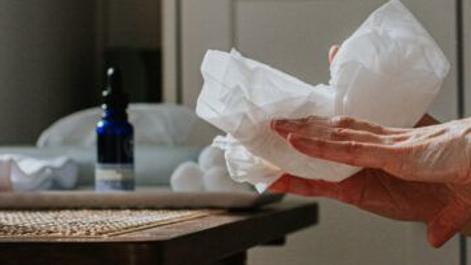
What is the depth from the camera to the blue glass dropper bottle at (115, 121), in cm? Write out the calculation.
Edges: (115, 66), (114, 191)
Actual size across the line of sight ≈ 14.5 cm
Size in the image = √((115 − 114)² + (191 − 66)²) = 125 px
Focal length ≈ 1360 px
Distance from the camera = focal length × actual size / size in the image = 1360 × 14.5 / 125 = 157.8 cm
